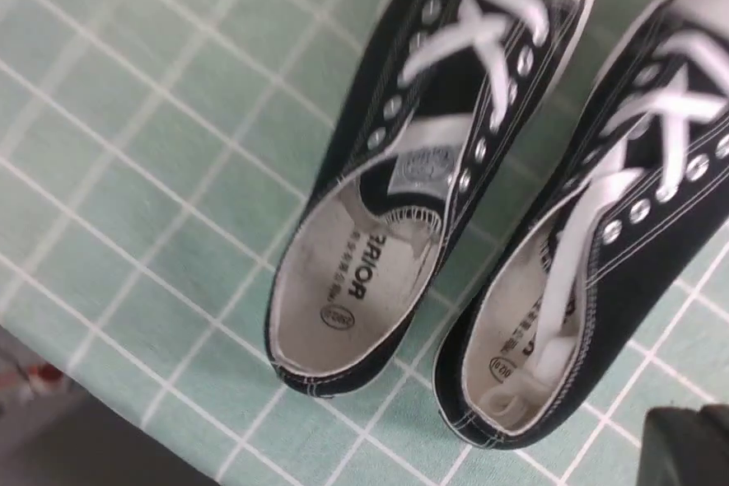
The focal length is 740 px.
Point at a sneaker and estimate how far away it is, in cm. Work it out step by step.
Location: (473, 42)
Opposite edges: (339, 121), (476, 204)
Apparent size = sqrt((476 - 339)**2 + (204 - 121)**2) = 160 px
Real size ~ 7.4 cm
Depth = focal length * real size / apparent size = 740 * 7.4 / 160 = 34.2 cm
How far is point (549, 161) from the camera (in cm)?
38.8
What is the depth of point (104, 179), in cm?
39.6
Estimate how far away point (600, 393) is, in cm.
38.3
